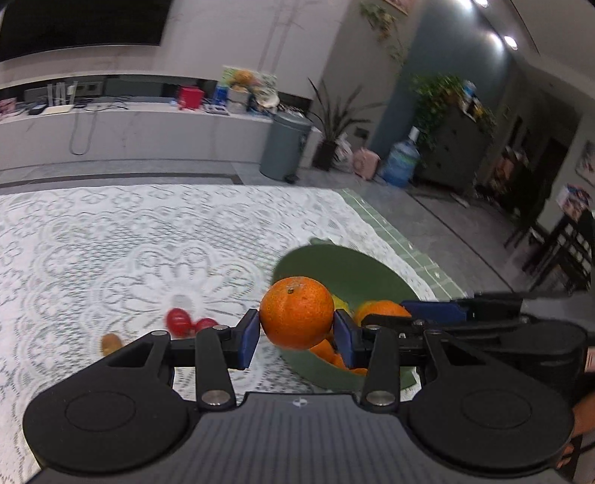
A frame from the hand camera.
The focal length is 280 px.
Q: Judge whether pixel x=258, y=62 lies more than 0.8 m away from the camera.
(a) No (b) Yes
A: (b) Yes
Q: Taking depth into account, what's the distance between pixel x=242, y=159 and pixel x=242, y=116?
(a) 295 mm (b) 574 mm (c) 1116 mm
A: (a) 295 mm
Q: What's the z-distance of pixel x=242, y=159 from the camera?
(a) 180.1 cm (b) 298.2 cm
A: (a) 180.1 cm
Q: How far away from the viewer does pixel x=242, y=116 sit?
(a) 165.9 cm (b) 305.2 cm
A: (a) 165.9 cm
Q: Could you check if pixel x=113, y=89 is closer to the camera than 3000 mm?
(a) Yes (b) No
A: (a) Yes
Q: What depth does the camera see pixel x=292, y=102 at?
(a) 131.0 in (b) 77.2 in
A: (b) 77.2 in
